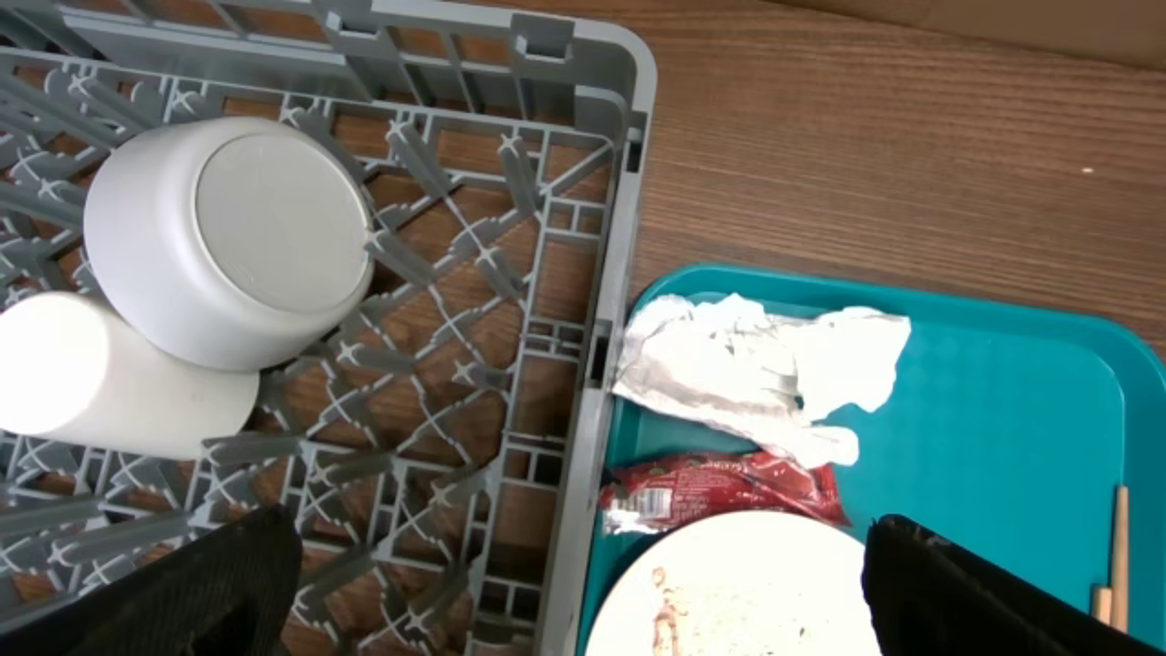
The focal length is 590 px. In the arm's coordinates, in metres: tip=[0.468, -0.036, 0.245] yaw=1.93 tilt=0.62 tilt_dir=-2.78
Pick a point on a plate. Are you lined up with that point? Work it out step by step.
Plate: pixel (747, 584)
Where the gripper would land if it went straight down: (583, 470)
Error right in the image ≈ 0.088 m
Error up in the image ≈ -0.065 m
Image right, in the arm's axes = (cos(yaw), sin(yaw)) = (cos(1.93), sin(1.93)) = (-0.352, 0.936)
Image up, in the arm's axes = (-sin(yaw), cos(yaw)) = (-0.936, -0.352)
Move = error right * image right + error up * image up = 0.088 * (-0.352, 0.936) + (-0.065) * (-0.936, -0.352) = (0.030, 0.105) m
Goal = tip + move = (0.468, -0.036) + (0.030, 0.105) = (0.498, 0.069) m
Distance to move = sqrt(0.030^2 + 0.105^2) = 0.109 m
Lined up (within 0.02 m)? 0.109 >= 0.02, so no
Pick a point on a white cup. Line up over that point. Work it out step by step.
White cup: pixel (225, 203)
Where the gripper would land if it went straight down: (583, 470)
Error right in the image ≈ -0.145 m
Error up in the image ≈ 0.106 m
Image right, in the arm's axes = (cos(yaw), sin(yaw)) = (cos(1.93), sin(1.93)) = (-0.352, 0.936)
Image up, in the arm's axes = (-sin(yaw), cos(yaw)) = (-0.936, -0.352)
Move = error right * image right + error up * image up = -0.145 * (-0.352, 0.936) + 0.106 * (-0.936, -0.352) = (-0.048, -0.173) m
Goal = tip + move = (0.468, -0.036) + (-0.048, -0.173) = (0.420, -0.209) m
Distance to move = sqrt((-0.048)^2 + (-0.173)^2) = 0.180 m
Lined up before the move (within 0.02 m)? 0.180 >= 0.02, so no
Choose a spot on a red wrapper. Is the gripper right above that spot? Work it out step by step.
Red wrapper: pixel (675, 491)
Where the gripper would land if it went straight down: (583, 470)
Error right in the image ≈ 0.048 m
Error up in the image ≈ -0.016 m
Image right, in the arm's axes = (cos(yaw), sin(yaw)) = (cos(1.93), sin(1.93)) = (-0.352, 0.936)
Image up, in the arm's axes = (-sin(yaw), cos(yaw)) = (-0.936, -0.352)
Move = error right * image right + error up * image up = 0.048 * (-0.352, 0.936) + (-0.016) * (-0.936, -0.352) = (-0.002, 0.051) m
Goal = tip + move = (0.468, -0.036) + (-0.002, 0.051) = (0.466, 0.015) m
Distance to move = sqrt((-0.002)^2 + 0.051^2) = 0.051 m
Lined up (within 0.02 m)? 0.051 >= 0.02, so no
